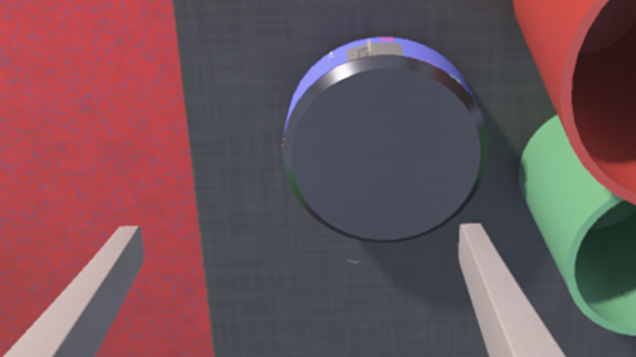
- the mug at (630, 248) distance along gripper axis: 0.124 metres
- end effector line-up move for the spot at (436, 269): right: 0.056 metres and down: 0.095 metres
- end effector line-up move for the mug at (630, 248): right: 0.138 metres and down: 0.069 metres
- required lateral move for the can: right
- L/R of the spot at (232, 253) w.r.t. gripper: left
